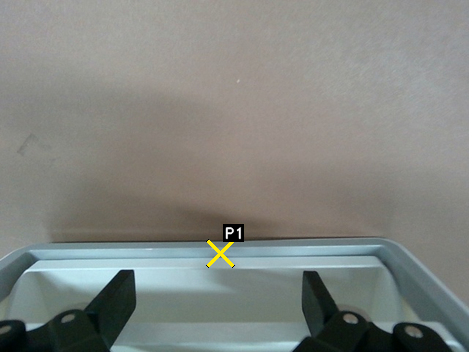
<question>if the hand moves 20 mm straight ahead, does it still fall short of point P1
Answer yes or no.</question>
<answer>yes</answer>
